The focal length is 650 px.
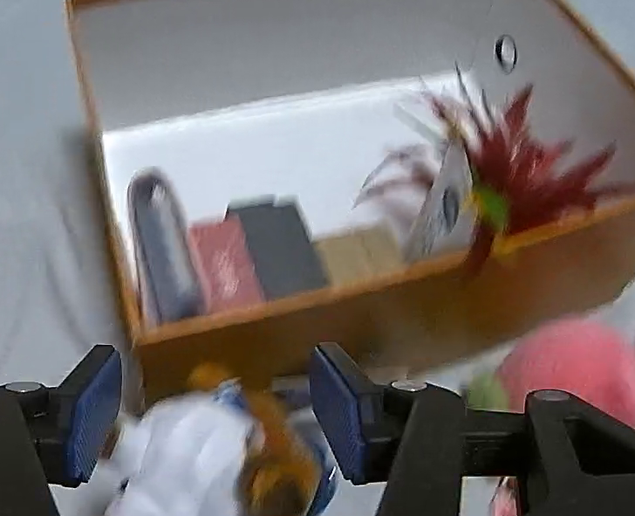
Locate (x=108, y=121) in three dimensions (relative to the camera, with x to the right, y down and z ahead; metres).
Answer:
(-0.136, -0.089, 0.403)

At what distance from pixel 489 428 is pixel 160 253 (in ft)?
0.58

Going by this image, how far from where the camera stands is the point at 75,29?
0.33 m

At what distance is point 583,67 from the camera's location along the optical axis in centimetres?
38.1

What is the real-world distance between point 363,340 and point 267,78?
0.742 ft

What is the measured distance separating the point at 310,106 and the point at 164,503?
0.32 metres

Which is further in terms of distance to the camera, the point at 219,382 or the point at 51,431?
the point at 219,382

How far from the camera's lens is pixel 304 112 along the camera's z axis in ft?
1.48

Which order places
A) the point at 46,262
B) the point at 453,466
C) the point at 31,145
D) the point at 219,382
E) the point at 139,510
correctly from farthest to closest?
the point at 31,145
the point at 46,262
the point at 219,382
the point at 139,510
the point at 453,466

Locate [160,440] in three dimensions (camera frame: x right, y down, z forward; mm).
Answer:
(-50, 61, 206)

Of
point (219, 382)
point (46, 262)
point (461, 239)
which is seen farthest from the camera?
point (46, 262)

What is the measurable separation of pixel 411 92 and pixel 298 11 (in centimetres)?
12.5

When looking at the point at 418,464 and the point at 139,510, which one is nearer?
the point at 418,464

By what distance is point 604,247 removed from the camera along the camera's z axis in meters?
0.30

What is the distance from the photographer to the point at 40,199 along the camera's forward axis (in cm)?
37.8

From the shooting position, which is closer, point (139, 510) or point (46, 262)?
point (139, 510)

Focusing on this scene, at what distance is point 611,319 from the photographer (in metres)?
0.39

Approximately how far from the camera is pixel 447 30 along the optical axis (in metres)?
0.45

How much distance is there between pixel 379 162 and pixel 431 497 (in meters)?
0.37

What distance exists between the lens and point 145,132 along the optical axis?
0.42 metres

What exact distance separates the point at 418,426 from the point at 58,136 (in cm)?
38.4

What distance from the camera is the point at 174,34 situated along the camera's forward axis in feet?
1.21

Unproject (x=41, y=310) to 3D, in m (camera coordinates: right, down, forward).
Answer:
(-0.151, 0.031, 0.336)
